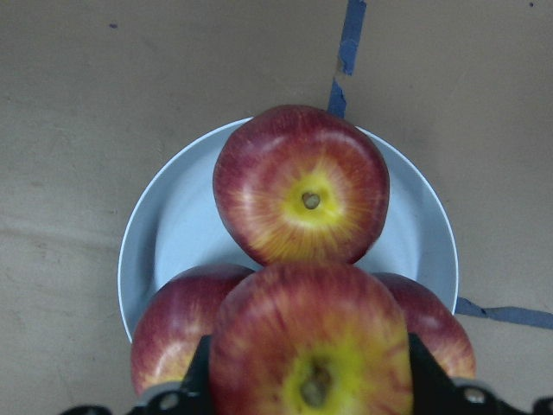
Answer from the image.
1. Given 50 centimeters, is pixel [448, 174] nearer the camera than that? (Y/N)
Y
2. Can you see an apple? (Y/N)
Y
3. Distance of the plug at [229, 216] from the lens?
Not in the image
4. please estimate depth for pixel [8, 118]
21.9 centimeters
